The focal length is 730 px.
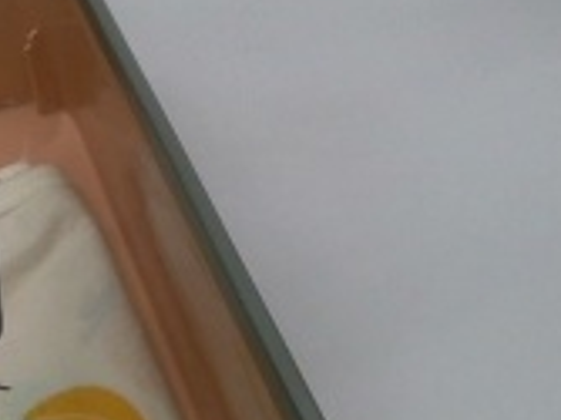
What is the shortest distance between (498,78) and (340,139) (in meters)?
0.082

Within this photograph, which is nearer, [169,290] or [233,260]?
[233,260]

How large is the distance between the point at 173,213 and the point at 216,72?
0.496ft

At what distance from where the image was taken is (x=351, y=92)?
318 millimetres

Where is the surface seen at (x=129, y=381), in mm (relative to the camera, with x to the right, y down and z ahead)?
(-47, 52, 224)

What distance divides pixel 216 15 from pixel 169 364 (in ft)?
0.589

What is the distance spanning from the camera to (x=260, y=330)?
15.1 cm

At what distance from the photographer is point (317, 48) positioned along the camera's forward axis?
0.334 meters

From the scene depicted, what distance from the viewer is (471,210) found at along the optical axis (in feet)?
0.935

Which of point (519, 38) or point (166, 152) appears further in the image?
point (519, 38)

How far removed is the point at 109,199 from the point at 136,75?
0.285 ft

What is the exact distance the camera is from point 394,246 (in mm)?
273

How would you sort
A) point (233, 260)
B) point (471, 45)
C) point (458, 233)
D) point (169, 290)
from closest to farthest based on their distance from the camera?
point (233, 260)
point (169, 290)
point (458, 233)
point (471, 45)

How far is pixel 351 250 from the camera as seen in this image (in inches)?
10.68

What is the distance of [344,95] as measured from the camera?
1.041 feet

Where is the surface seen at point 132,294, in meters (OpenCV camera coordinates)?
(-0.051, 0.028, 0.248)

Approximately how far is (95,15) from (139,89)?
34 mm

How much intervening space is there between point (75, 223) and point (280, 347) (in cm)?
13.0

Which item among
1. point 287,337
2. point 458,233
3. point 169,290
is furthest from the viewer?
point 458,233

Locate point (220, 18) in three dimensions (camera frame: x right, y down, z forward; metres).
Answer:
(-0.029, -0.092, 0.343)

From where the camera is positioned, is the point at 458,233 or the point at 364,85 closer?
the point at 458,233

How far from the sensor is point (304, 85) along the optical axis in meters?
0.320

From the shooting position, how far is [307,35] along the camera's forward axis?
34.0 cm
